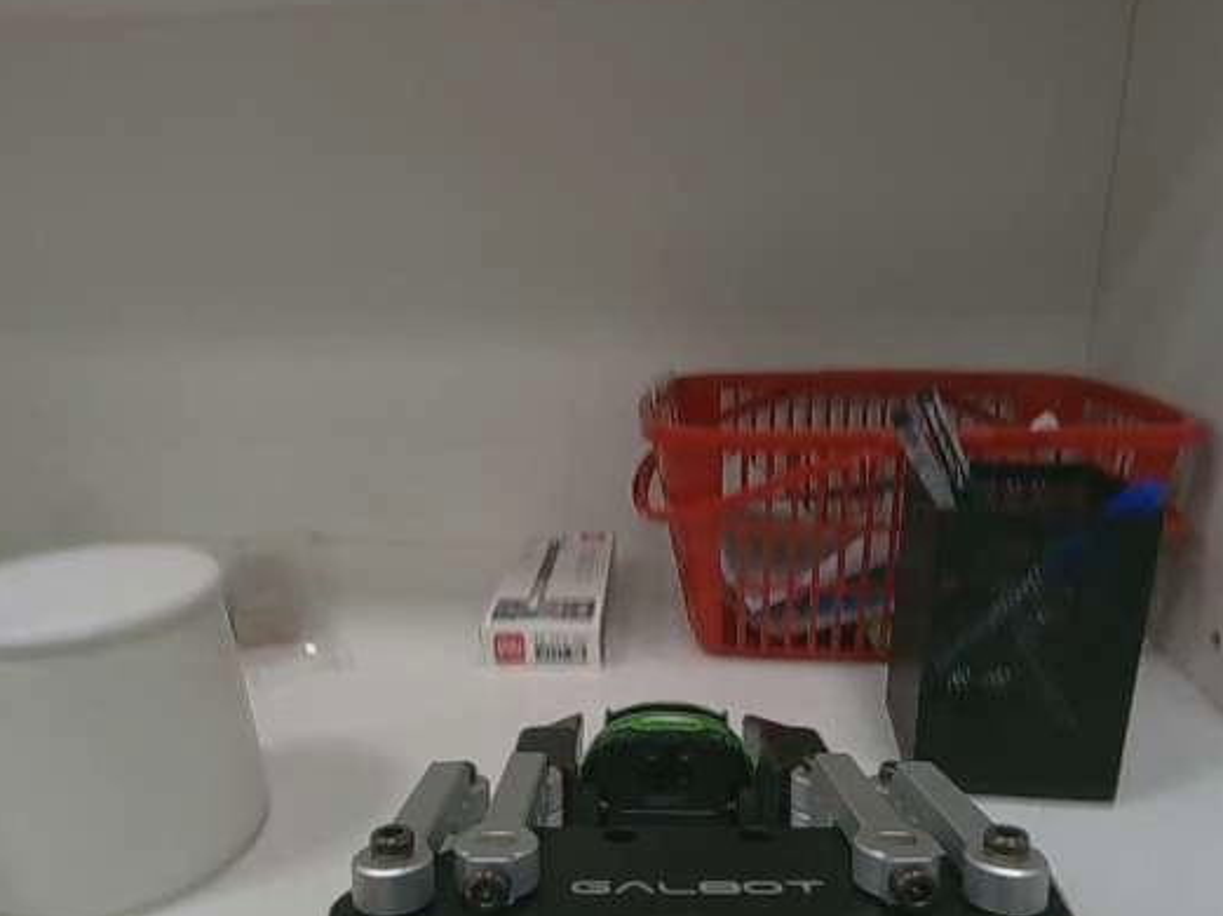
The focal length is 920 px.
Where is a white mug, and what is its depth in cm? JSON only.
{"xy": [90, 724], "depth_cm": 26.2}
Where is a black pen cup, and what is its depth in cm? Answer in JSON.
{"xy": [1022, 628], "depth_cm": 30.8}
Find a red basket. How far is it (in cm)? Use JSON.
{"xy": [820, 520], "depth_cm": 40.2}
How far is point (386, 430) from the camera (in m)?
0.602
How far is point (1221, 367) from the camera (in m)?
0.391
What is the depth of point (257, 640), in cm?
44.8
